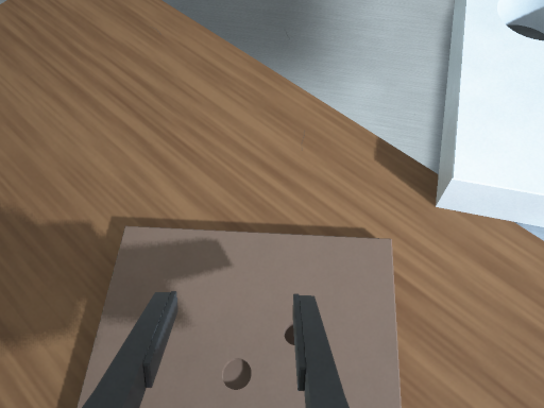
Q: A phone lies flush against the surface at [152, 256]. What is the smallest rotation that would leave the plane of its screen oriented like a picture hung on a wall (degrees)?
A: 90°.
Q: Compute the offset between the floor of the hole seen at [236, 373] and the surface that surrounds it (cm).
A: 0.3cm.
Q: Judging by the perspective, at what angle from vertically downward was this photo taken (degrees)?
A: 29°.
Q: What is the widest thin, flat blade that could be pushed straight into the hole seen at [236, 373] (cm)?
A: 1.1cm.
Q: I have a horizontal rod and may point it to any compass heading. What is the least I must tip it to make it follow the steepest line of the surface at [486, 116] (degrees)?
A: 0°.
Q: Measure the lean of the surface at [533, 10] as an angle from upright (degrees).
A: 0°.
